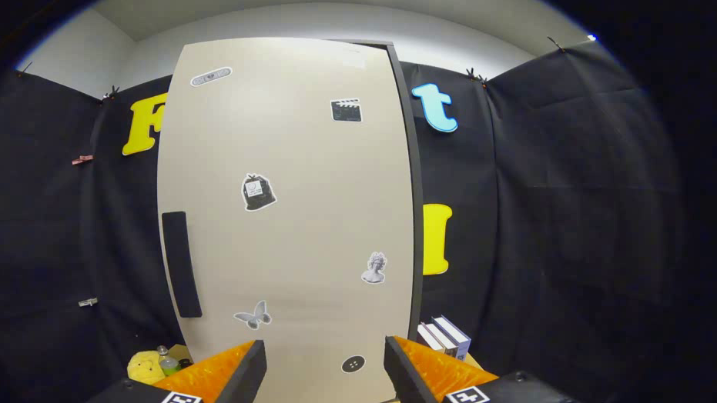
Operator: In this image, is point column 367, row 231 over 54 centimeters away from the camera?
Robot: no
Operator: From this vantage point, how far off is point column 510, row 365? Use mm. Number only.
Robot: 754
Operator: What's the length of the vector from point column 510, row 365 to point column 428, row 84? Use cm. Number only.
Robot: 148.4
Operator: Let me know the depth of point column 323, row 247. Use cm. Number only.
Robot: 30.7
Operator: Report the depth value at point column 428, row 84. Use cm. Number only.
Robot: 98.5
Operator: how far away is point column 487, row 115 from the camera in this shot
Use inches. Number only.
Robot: 41.2
